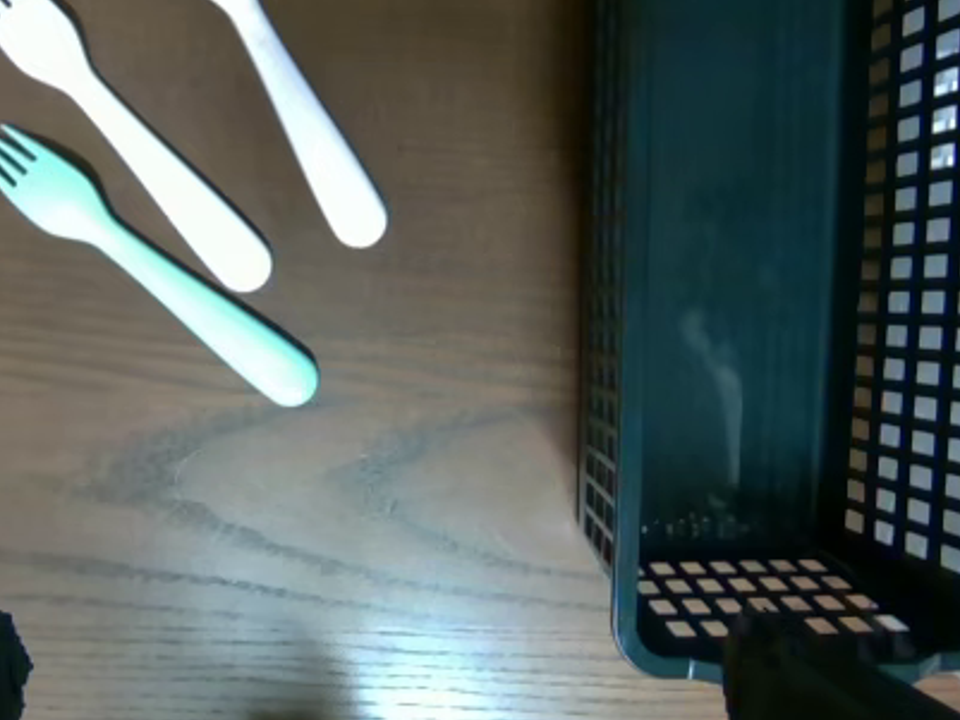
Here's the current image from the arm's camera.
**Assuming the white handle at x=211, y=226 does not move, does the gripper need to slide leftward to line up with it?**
Yes

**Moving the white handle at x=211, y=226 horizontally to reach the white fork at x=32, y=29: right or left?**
Left

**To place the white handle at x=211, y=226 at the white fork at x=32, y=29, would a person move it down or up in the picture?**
Up

